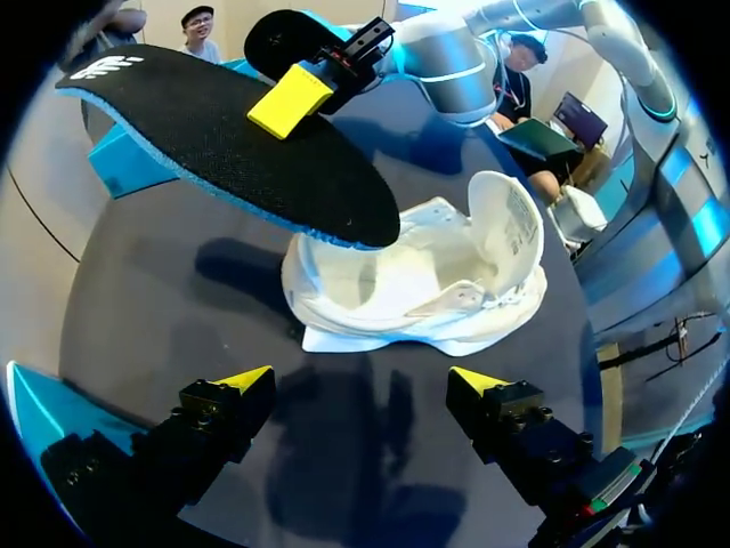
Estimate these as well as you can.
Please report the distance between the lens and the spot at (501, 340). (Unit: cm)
25.0

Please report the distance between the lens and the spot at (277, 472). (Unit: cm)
16.6

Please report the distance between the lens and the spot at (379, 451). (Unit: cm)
18.8

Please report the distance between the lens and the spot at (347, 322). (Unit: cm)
16.1

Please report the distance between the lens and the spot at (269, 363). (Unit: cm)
21.5

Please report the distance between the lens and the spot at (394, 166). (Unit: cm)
36.7

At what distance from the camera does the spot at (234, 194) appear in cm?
6.1

